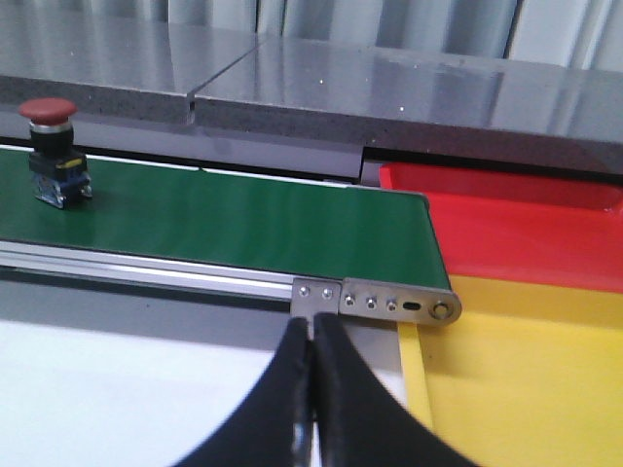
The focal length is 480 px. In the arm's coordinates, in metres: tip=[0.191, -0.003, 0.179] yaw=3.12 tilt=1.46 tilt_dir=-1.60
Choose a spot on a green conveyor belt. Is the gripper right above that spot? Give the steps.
Green conveyor belt: pixel (238, 221)
Spot straight below the gripper: below the picture
Offset right in the picture ≈ -0.054 m
Offset up in the picture ≈ 0.250 m
Picture right, in the arm's axes = (cos(yaw), sin(yaw)) = (cos(3.12), sin(3.12)) = (-1.000, 0.022)
Picture up, in the arm's axes = (-sin(yaw), cos(yaw)) = (-0.022, -1.000)
Move = offset right · picture right + offset up · picture up = -0.054 · (-1.000, 0.022) + 0.250 · (-0.022, -1.000) = (0.049, -0.251) m
New position = tip + move = (0.191, -0.003) + (0.049, -0.251) = (0.240, -0.254) m
Length of the move = √(0.049² + (-0.251)²) = 0.256 m
Lined up (within 0.02 m)? 0.256 ≥ 0.02, so no
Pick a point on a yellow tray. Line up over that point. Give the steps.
Yellow tray: pixel (518, 383)
Spot straight below the gripper: below the picture
Offset right in the picture ≈ 0.154 m
Offset up in the picture ≈ 0.164 m
Picture right, in the arm's axes = (cos(yaw), sin(yaw)) = (cos(3.12), sin(3.12)) = (-1.000, 0.022)
Picture up, in the arm's axes = (-sin(yaw), cos(yaw)) = (-0.022, -1.000)
Move = offset right · picture right + offset up · picture up = 0.154 · (-1.000, 0.022) + 0.164 · (-0.022, -1.000) = (-0.158, -0.161) m
New position = tip + move = (0.191, -0.003) + (-0.158, -0.161) = (0.033, -0.164) m
Length of the move = √((-0.158)² + (-0.161)²) = 0.226 m
Lined up already (within 0.02 m)? 0.226 ≥ 0.02, so no
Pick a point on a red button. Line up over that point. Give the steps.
Red button: pixel (51, 111)
Spot straight below the gripper: below the picture
Offset right in the picture ≈ -0.190 m
Offset up in the picture ≈ 0.255 m
Picture right, in the arm's axes = (cos(yaw), sin(yaw)) = (cos(3.12), sin(3.12)) = (-1.000, 0.022)
Picture up, in the arm's axes = (-sin(yaw), cos(yaw)) = (-0.022, -1.000)
Move = offset right · picture right + offset up · picture up = -0.190 · (-1.000, 0.022) + 0.255 · (-0.022, -1.000) = (0.184, -0.259) m
New position = tip + move = (0.191, -0.003) + (0.184, -0.259) = (0.375, -0.262) m
Length of the move = √(0.184² + (-0.259)²) = 0.318 m
Lined up already (within 0.02 m)? 0.318 ≥ 0.02, so no
